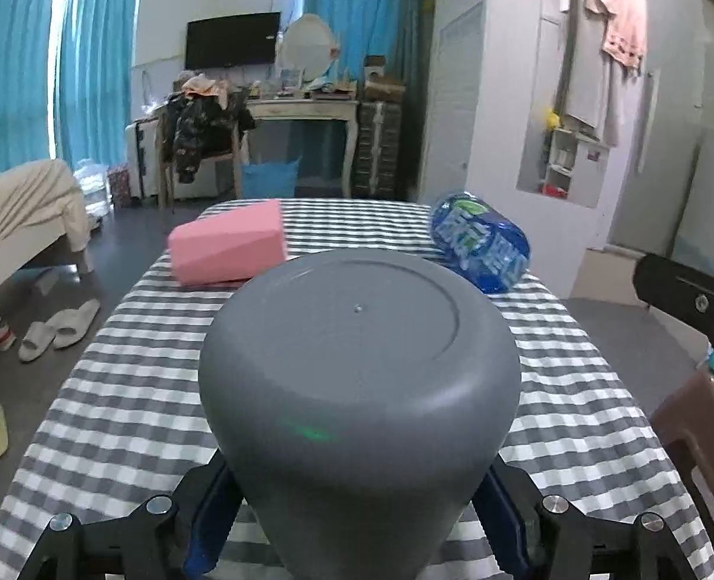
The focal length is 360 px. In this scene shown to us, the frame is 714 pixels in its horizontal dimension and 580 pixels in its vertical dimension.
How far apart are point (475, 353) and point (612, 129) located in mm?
1469

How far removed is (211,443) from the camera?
0.155m

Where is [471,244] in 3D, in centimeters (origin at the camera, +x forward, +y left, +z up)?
(28.5, -9.3, 3.8)

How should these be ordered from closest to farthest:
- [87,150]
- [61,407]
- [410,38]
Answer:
1. [61,407]
2. [410,38]
3. [87,150]

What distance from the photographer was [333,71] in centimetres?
224.5

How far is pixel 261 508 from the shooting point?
0.073 meters

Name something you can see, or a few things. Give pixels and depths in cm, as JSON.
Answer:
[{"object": "checkered table", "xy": [575, 407], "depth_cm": 18.9}, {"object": "grey cup", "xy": [358, 400], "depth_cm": 5.5}, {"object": "pink cup", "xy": [228, 245], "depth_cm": 26.6}, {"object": "blue bottle", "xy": [479, 242], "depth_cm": 28.1}]

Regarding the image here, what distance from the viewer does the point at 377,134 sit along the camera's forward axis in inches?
84.31

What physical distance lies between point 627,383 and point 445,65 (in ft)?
5.268

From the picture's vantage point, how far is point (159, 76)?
86.91 inches

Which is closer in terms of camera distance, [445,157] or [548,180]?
[548,180]

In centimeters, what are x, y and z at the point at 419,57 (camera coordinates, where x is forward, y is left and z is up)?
(216.2, -43.3, 166.0)

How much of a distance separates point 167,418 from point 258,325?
139 mm

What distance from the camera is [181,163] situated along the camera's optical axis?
1.501 meters

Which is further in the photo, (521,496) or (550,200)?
(550,200)

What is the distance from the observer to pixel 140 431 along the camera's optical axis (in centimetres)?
15.4

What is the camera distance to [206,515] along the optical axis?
0.067 m

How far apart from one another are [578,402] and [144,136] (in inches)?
109.46
